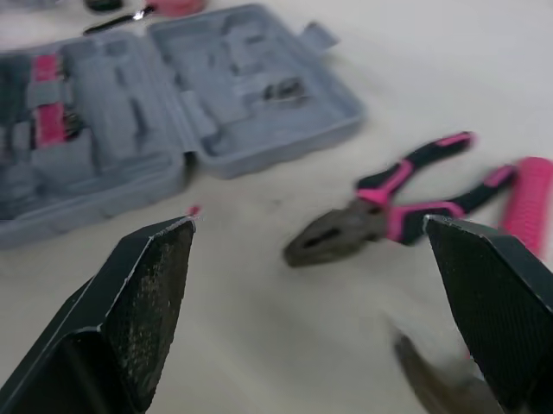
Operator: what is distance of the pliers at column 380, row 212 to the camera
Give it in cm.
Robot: 19.2 cm.
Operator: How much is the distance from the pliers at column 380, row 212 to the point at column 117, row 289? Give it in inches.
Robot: I get 6.3 in.
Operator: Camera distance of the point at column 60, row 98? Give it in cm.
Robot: Roughly 25.7 cm from the viewpoint.
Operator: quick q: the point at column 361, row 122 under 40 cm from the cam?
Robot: yes
